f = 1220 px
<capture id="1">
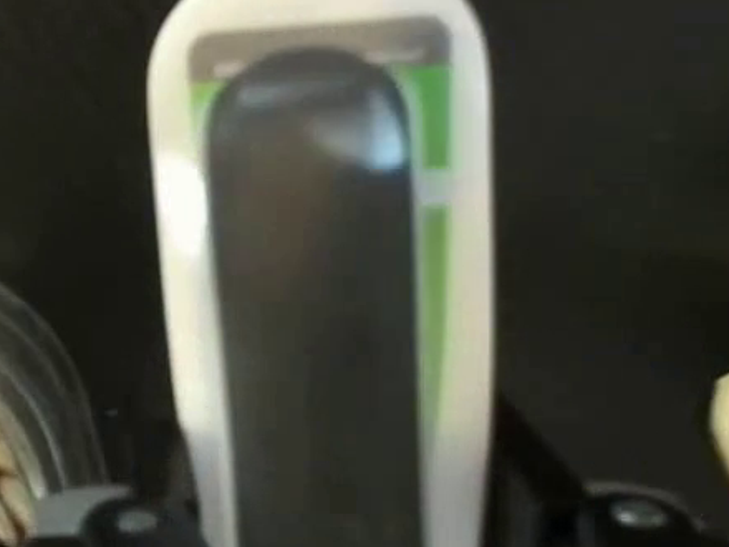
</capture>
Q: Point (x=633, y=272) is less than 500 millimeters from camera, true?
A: Yes.
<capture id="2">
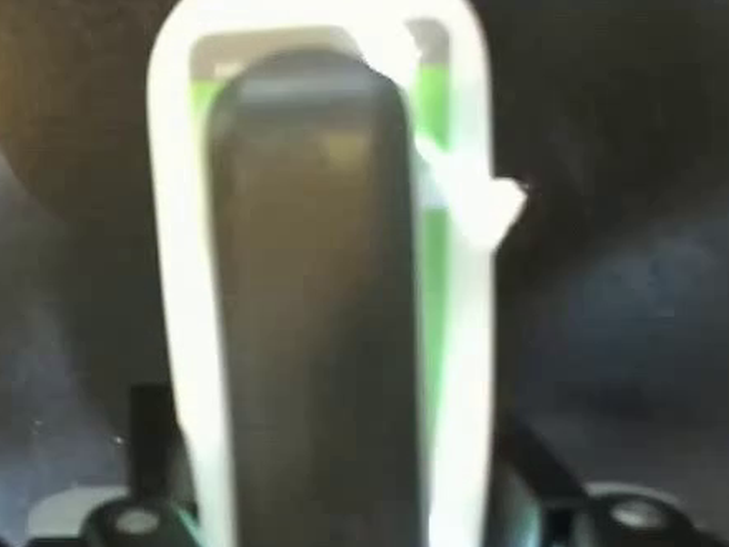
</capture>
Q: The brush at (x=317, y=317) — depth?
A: 143 millimeters.
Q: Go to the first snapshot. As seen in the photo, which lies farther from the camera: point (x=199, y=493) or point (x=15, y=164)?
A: Point (x=15, y=164).
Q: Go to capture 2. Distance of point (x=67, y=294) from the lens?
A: 210 millimeters.
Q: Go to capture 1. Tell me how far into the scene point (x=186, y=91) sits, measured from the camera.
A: 145 millimeters.
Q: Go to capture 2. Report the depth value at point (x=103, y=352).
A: 211 millimeters.
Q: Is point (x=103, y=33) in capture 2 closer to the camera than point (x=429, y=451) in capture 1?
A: No.
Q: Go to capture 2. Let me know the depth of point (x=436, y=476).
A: 155 millimeters.
